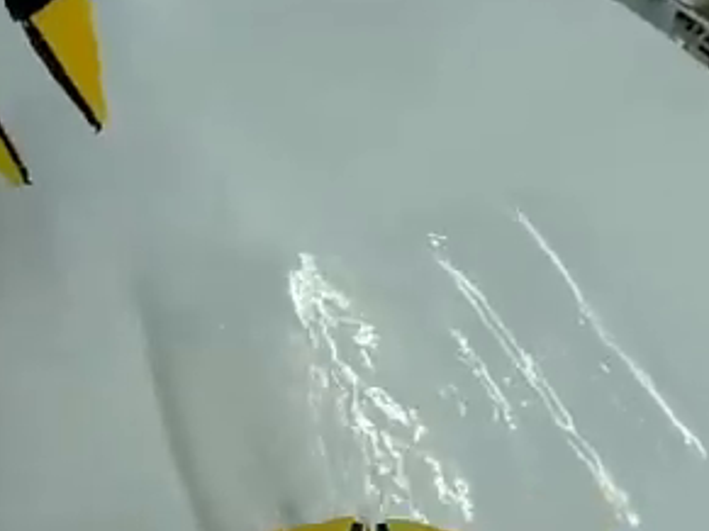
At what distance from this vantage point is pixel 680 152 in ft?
1.34

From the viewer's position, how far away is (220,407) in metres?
0.16

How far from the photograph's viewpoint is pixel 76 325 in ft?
0.55

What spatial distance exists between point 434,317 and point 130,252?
0.414ft

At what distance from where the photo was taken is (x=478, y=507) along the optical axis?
0.509 ft

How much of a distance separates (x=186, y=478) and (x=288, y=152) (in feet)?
0.56

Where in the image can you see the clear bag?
(434, 354)

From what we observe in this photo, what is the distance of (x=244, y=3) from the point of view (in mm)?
389

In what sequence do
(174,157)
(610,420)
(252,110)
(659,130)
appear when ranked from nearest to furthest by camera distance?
(610,420) < (174,157) < (252,110) < (659,130)

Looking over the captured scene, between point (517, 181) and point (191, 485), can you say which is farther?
point (517, 181)

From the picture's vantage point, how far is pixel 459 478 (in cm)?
16.1

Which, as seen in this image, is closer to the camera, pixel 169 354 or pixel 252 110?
pixel 169 354

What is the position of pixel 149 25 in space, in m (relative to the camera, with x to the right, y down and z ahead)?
(-0.153, -0.179, 0.332)

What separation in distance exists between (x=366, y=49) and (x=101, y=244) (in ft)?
0.86

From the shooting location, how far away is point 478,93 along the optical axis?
0.36 metres

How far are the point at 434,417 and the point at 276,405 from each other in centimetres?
5.6

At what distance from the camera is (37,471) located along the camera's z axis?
0.421 ft

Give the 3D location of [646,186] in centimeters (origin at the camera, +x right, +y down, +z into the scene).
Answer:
(21.8, -6.0, 33.7)
